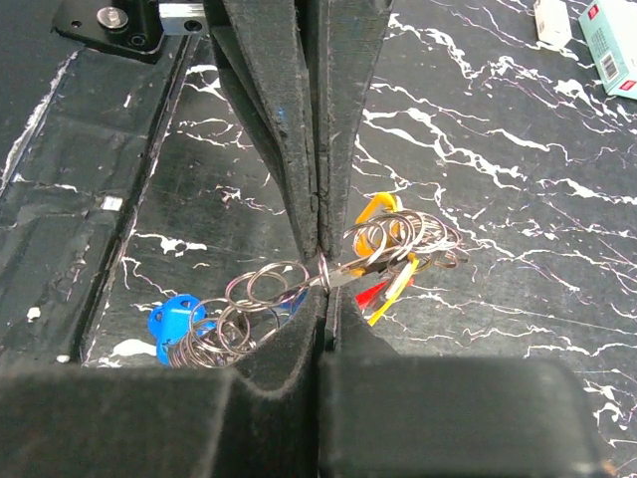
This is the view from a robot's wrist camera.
Operator: What's the distance to point column 425, row 295 from the camera position, in centimetres? Leave out the unit.
Robot: 29.4
Operator: What's the z-distance of point column 596, row 356 from the camera, in centimetres? Leave out the unit.
Robot: 30.4
Operator: From this vantage point, how far off is point column 74, row 129, in centimetres? Leave out the unit.
Robot: 28.7
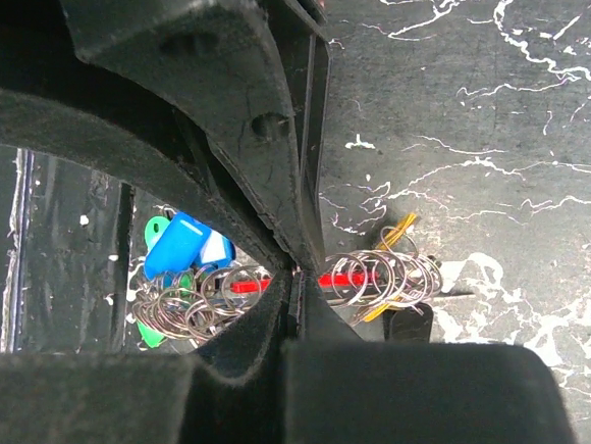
Operator: What's the distance to point column 51, row 11 from the camera position, in centimetres? Leave out the unit.
Robot: 6.6
Operator: What's the z-distance of point column 585, row 103 from the camera, in centimetres? Leave out the unit.
Robot: 23.0
Operator: From this vantage point, how far off is point column 231, row 381, in centimetres? Leave out the unit.
Robot: 4.3
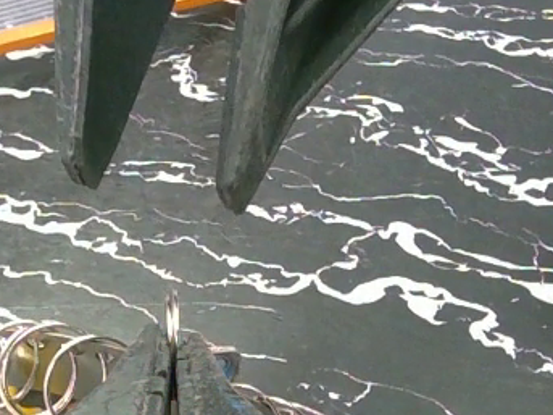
Operator: What's the distance to point column 515, row 380 from the camera position, in centimetres? Leave out the unit.
Robot: 31.7
Operator: What's the z-distance of point column 400, row 356 from the camera, in centimetres? Leave out the unit.
Robot: 32.4
Operator: From this vantage point, how far off is point column 244, row 299, in centimetres? Leave out the unit.
Robot: 34.7
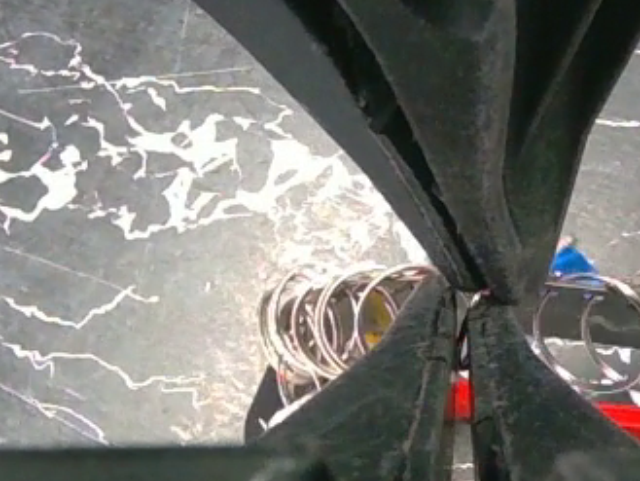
Operator: What's the distance to point column 467, row 448 from the camera position, in centimetres? Leave out the unit.
Robot: 22.8
Operator: What's the z-distance of point column 271, row 244 from the camera, in centimetres? Leave out the unit.
Robot: 27.4
Operator: From this vantage point, how far off is point column 504, row 156, in centimetres? Leave out the unit.
Robot: 9.4
